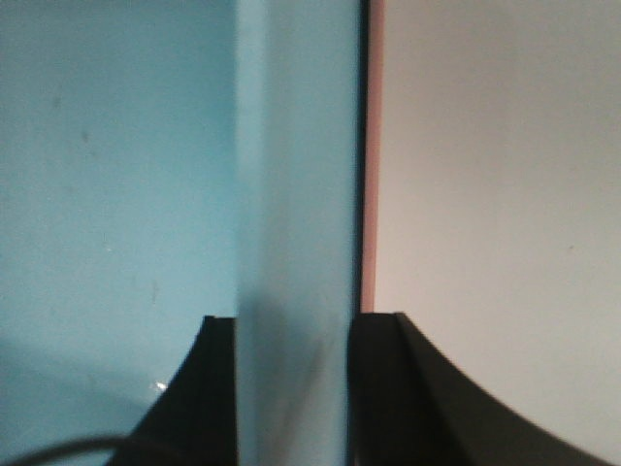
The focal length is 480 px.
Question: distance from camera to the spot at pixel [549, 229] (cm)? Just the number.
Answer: 21.8

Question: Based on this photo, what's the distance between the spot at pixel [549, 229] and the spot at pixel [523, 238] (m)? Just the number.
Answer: 0.012

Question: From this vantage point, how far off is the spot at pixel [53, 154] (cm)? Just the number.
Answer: 21.7

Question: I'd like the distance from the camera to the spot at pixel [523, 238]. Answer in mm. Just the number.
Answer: 221

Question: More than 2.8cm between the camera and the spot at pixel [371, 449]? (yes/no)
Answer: yes

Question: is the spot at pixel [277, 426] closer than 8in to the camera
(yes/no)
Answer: yes

